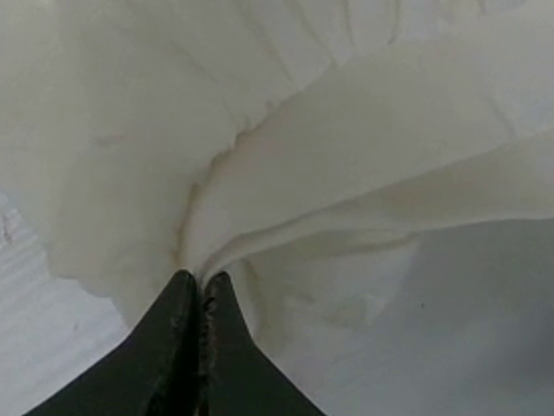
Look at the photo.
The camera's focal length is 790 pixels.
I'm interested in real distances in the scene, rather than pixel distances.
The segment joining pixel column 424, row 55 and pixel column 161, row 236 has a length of 9.6 centimeters.
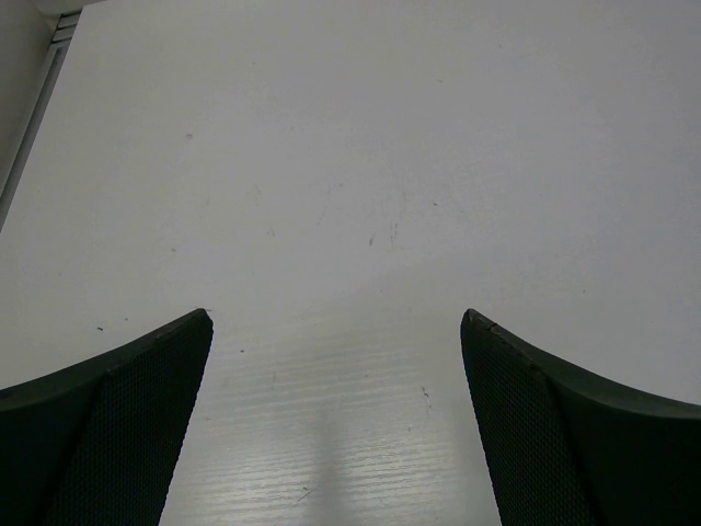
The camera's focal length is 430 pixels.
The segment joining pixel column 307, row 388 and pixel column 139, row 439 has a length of 14.4 centimeters.
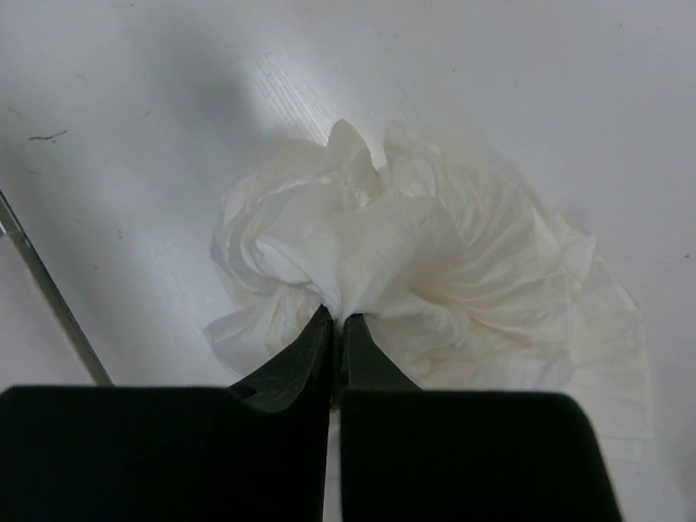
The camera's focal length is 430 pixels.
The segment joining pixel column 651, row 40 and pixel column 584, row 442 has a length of 49.2 centimeters.
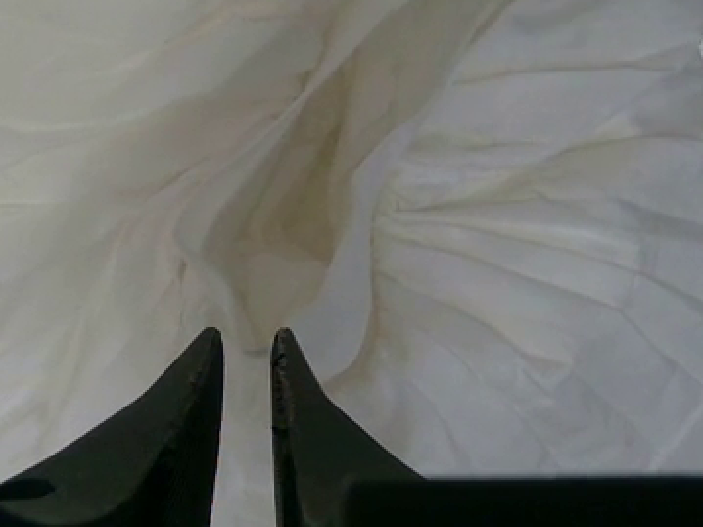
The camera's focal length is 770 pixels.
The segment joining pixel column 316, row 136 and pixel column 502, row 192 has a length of 6.6 centimeters.
